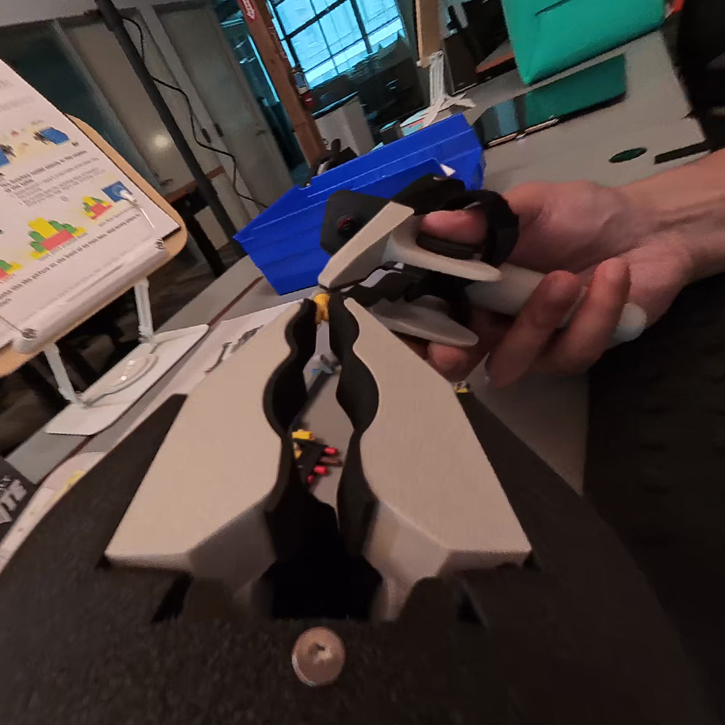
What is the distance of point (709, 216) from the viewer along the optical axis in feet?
0.768

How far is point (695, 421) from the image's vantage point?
0.635 feet

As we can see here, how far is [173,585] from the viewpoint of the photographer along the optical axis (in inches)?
2.32

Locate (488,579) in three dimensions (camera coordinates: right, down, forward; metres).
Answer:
(0.018, 0.031, 0.064)

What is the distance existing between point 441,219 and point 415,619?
0.544 ft

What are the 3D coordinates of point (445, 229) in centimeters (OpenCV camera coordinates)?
(3.5, -5.8, 19.0)

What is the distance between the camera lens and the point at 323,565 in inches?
8.43

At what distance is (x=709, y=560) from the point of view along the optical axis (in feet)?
0.500

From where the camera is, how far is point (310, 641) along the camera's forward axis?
5.2cm

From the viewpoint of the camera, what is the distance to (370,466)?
0.080 metres

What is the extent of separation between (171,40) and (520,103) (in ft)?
17.338

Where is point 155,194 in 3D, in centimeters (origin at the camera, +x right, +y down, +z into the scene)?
(-29.1, -23.5, 57.2)

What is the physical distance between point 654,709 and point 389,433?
0.051m

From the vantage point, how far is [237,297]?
0.690m

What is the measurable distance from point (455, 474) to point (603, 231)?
0.198m

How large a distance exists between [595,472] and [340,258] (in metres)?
0.141

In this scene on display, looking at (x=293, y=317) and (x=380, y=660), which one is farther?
(x=293, y=317)

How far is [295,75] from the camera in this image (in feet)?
13.881

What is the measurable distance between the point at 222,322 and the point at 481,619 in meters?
0.605
